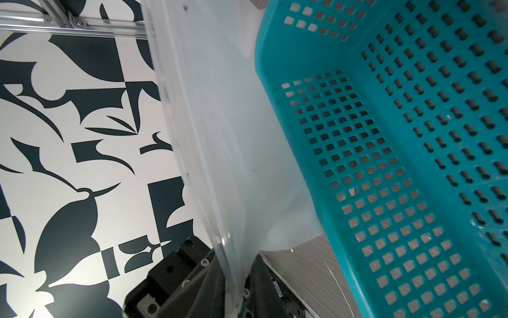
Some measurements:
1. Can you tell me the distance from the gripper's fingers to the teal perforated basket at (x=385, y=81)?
0.21 meters.
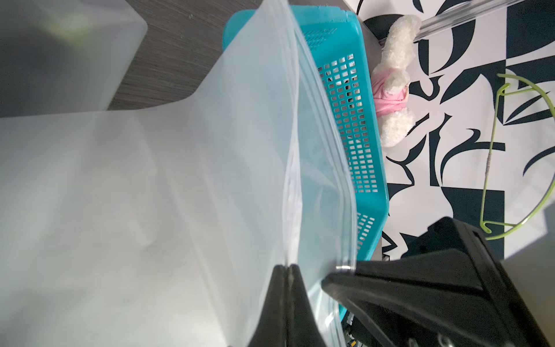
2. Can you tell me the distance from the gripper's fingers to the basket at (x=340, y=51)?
0.32 meters.
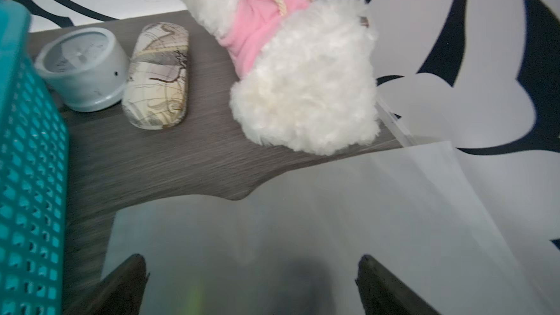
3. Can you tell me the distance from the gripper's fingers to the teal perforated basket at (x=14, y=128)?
0.18 meters.
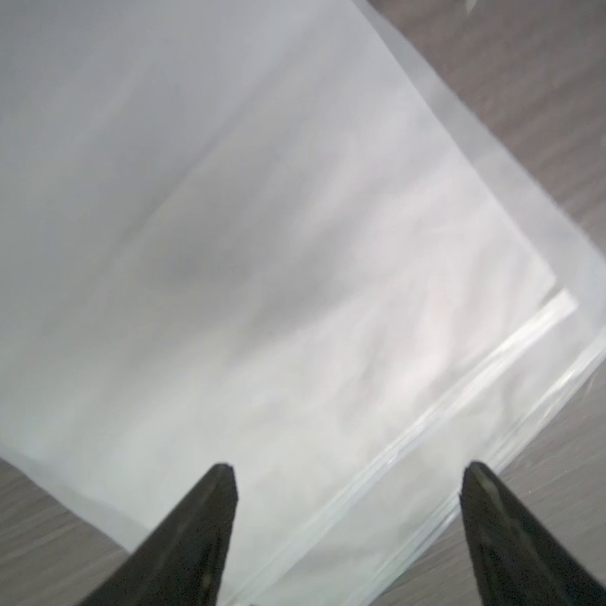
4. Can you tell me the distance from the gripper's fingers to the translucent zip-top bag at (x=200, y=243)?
0.11 meters.
